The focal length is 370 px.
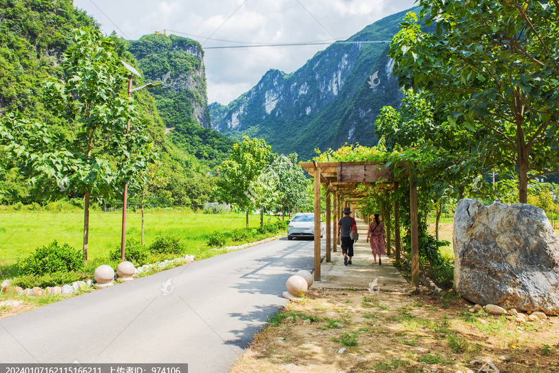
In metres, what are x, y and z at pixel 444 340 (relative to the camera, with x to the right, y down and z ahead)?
(2.20, 2.05, 4.96)

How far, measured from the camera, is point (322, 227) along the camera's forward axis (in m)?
28.4

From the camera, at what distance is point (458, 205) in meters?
7.22

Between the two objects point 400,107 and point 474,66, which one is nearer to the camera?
point 474,66

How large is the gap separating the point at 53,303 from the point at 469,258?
25.3 ft

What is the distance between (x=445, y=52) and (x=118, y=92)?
830cm

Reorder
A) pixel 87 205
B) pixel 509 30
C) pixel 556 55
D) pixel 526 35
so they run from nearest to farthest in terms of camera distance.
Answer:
1. pixel 556 55
2. pixel 509 30
3. pixel 526 35
4. pixel 87 205

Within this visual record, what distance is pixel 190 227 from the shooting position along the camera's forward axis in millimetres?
27269

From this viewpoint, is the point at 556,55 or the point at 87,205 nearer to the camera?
the point at 556,55

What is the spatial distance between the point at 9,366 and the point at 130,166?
620 centimetres

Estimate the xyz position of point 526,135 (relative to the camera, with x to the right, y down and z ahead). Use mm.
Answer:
(4926, -1016, 7396)

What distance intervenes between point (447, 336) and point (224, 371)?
313cm

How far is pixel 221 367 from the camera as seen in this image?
13.1 feet

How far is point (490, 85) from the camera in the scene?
6.77m

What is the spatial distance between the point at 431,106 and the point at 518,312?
520 centimetres

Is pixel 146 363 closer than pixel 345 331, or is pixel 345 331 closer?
pixel 146 363

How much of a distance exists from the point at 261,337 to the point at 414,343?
78.9 inches

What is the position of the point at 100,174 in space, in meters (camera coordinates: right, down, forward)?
(-4.30, -0.30, 8.67)

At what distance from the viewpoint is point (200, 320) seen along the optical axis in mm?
5769

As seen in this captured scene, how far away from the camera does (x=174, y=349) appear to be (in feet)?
14.8

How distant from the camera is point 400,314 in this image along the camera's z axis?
6224 mm

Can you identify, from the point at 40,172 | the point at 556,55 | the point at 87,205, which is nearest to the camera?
the point at 556,55

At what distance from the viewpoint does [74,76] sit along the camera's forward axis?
8.82 metres
